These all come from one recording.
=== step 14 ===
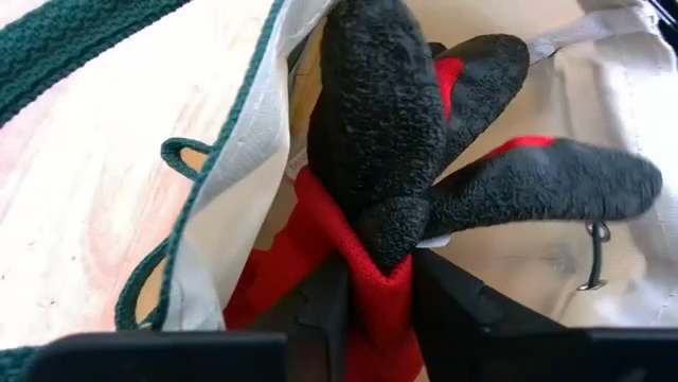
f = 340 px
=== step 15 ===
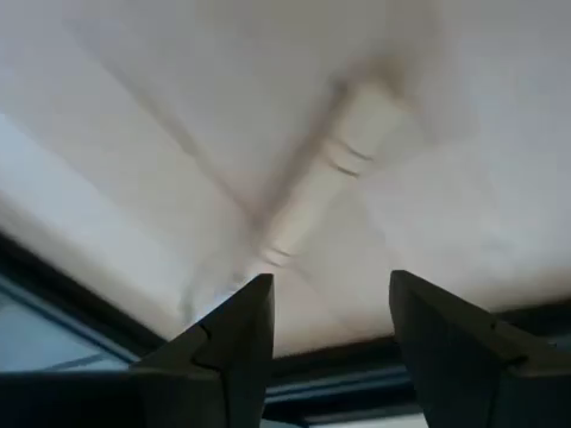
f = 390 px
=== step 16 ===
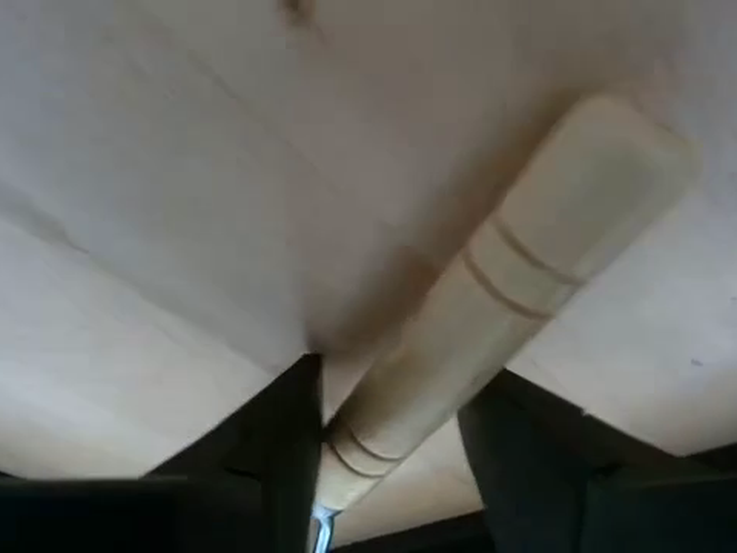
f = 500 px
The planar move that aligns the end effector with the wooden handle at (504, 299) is 0.5 inches to the right and 1.1 inches up.
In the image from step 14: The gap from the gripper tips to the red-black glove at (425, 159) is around 1.5 inches.
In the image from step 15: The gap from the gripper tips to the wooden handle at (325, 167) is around 2.4 inches.
